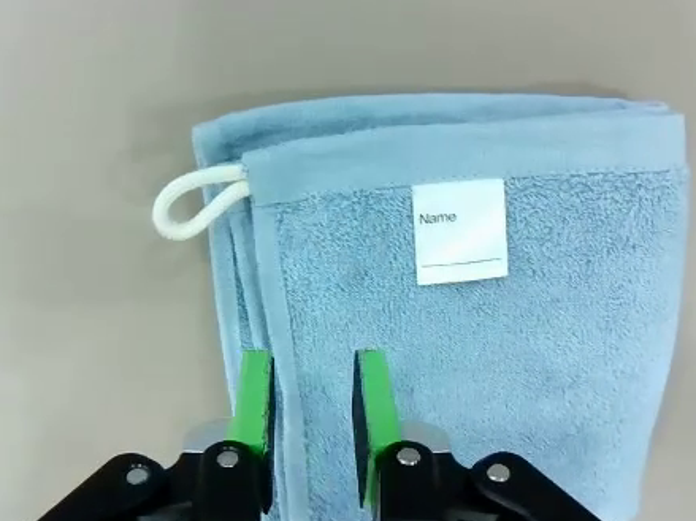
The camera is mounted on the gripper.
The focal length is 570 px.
**Question:** Give me the direct distance from the point at (585, 464) to the white label at (458, 230). Use a full sentence.
**Answer:** The 3D distance between the point at (585, 464) and the white label at (458, 230) comes to 104 mm.

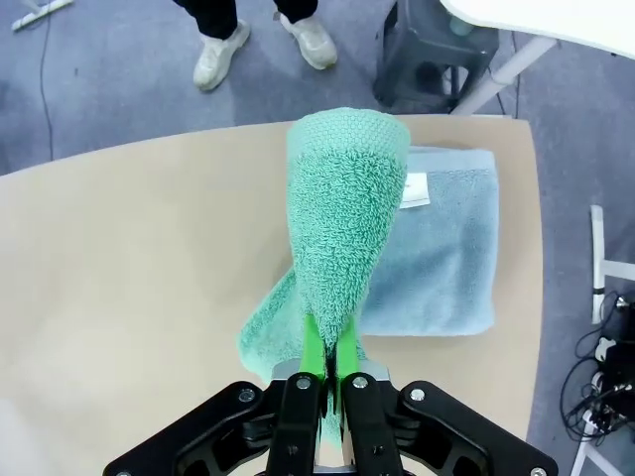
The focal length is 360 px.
**Question:** Give me the direct distance from the point at (116, 311) to the green towel at (342, 218). Use a full sentence.
**Answer:** The 3D distance between the point at (116, 311) and the green towel at (342, 218) comes to 336 mm.

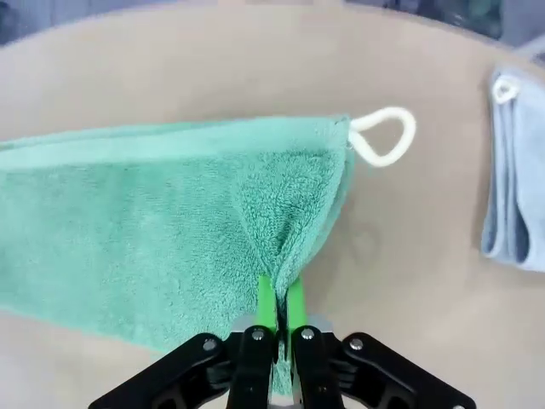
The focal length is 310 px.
**Question:** Give me the direct distance from the grey-blue towel at (514, 170) to the green towel at (162, 222). Use a full sentence.
**Answer:** The 3D distance between the grey-blue towel at (514, 170) and the green towel at (162, 222) comes to 286 mm.

